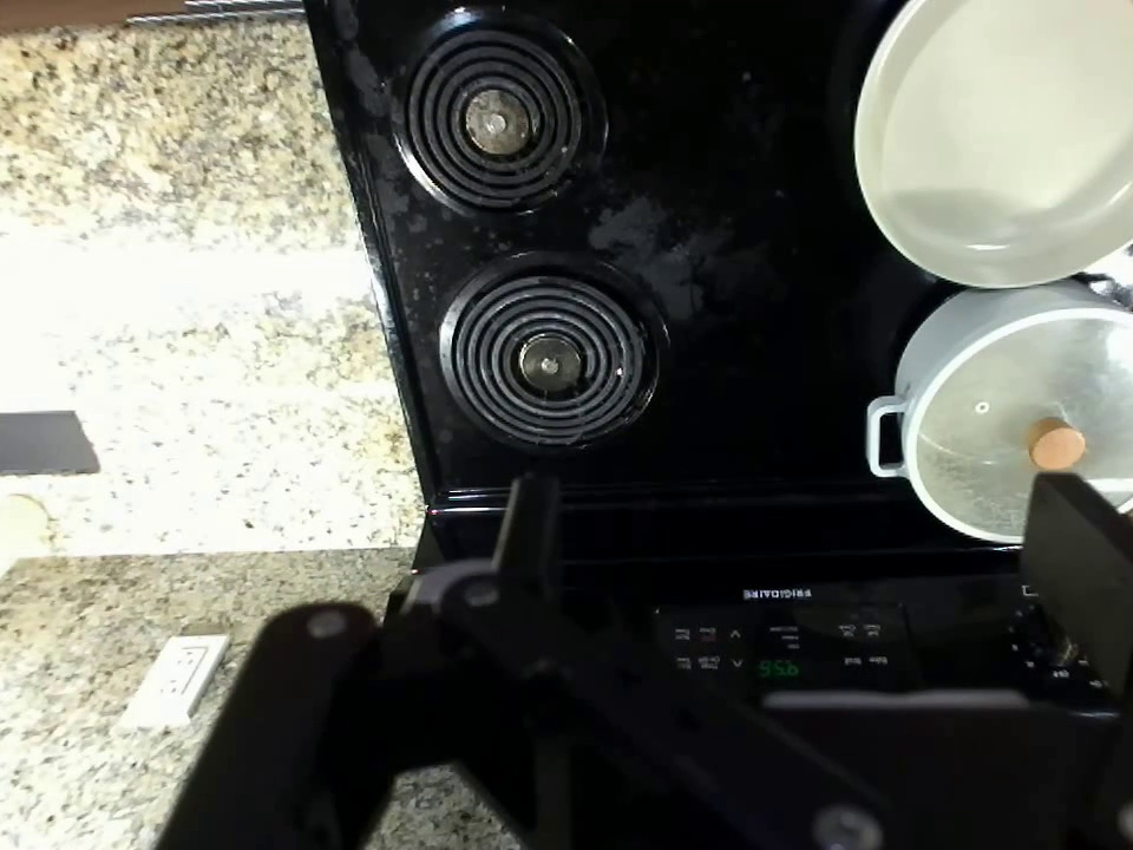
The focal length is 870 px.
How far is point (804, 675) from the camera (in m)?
0.736
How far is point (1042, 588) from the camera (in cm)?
15.7
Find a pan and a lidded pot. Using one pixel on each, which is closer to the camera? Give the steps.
Pan: at (1028, 118), depth ≈ 64.0 cm
Lidded pot: at (1009, 391), depth ≈ 70.5 cm
Depths: 64.0 < 70.5
Closer: pan
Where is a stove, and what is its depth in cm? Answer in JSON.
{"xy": [728, 332], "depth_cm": 73.6}
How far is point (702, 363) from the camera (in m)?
0.752
